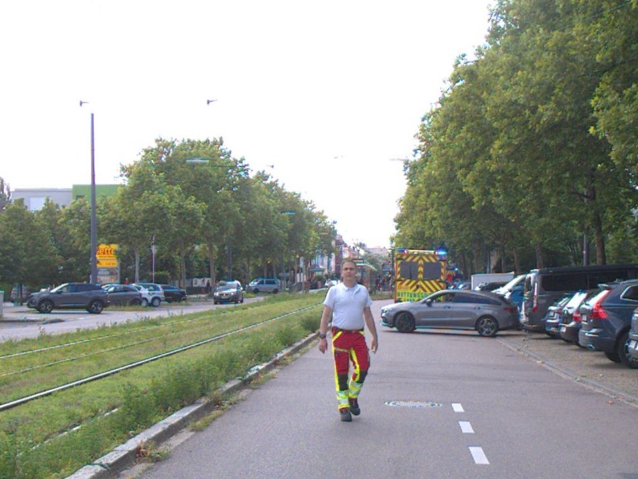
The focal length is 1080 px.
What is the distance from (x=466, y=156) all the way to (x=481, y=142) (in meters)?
1.33

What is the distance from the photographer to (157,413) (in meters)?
11.3

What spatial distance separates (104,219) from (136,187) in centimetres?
385

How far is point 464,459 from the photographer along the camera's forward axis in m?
9.58

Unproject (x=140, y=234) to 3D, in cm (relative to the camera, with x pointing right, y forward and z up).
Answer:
(-1217, 7405, 32)

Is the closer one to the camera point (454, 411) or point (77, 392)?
point (454, 411)

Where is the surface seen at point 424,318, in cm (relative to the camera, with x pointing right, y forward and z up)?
(346, 3527, -248)

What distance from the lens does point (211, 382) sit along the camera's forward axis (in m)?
13.7

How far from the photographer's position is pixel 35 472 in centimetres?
719

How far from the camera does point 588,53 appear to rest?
25954 millimetres

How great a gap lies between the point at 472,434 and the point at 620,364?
427 inches

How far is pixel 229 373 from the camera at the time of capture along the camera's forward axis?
1564 cm

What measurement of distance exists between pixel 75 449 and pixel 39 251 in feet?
218

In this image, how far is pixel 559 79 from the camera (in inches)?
1044

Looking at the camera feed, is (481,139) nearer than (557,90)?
No

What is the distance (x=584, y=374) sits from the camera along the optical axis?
19064 millimetres

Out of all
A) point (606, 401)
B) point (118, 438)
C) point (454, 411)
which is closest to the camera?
point (118, 438)

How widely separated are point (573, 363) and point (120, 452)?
14367mm

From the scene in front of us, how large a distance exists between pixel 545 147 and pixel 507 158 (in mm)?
1280

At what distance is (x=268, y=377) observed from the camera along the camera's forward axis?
17165mm

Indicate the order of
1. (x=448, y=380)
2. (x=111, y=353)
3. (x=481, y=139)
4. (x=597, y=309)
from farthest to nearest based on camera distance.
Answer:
(x=481, y=139) → (x=111, y=353) → (x=597, y=309) → (x=448, y=380)

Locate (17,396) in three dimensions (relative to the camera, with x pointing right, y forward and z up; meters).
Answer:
(-4.06, 14.62, -2.01)

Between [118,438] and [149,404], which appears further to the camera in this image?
[149,404]
